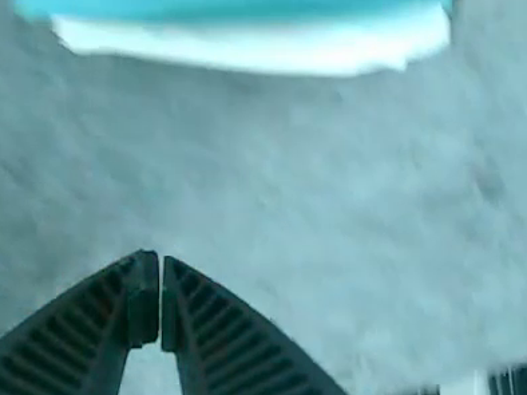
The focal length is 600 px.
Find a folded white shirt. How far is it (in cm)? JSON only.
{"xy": [252, 46], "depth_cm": 21.3}
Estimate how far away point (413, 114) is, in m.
0.275
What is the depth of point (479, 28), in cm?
27.2
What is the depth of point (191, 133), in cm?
25.7
